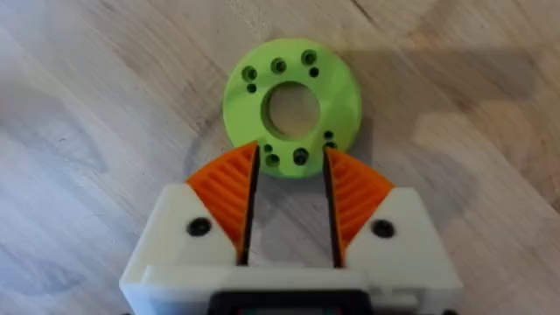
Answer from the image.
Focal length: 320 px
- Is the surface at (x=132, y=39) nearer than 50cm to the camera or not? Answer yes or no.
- yes
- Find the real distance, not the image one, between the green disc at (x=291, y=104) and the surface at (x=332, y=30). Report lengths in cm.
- about 5.7cm
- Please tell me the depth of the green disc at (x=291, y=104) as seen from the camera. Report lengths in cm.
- about 22.7cm
